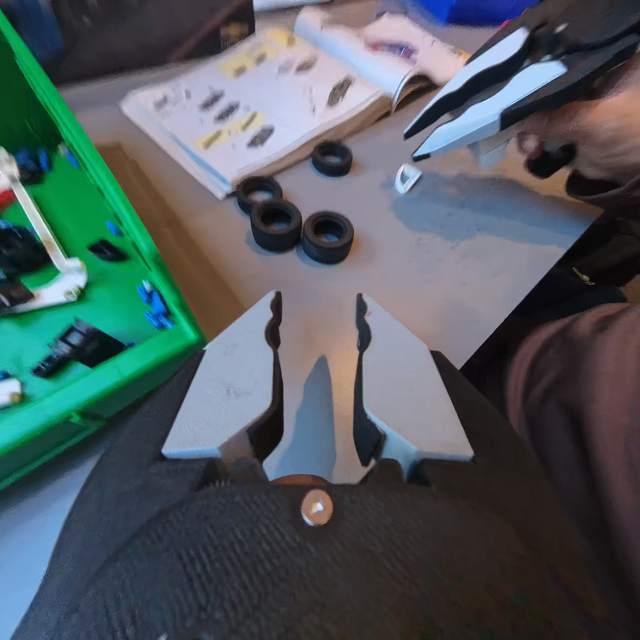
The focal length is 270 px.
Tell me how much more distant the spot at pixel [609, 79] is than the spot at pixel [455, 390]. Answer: 119 mm
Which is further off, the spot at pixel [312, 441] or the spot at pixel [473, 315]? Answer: the spot at pixel [473, 315]
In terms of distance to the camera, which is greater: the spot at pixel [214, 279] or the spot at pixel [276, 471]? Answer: the spot at pixel [214, 279]
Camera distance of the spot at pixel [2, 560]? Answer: 132 mm
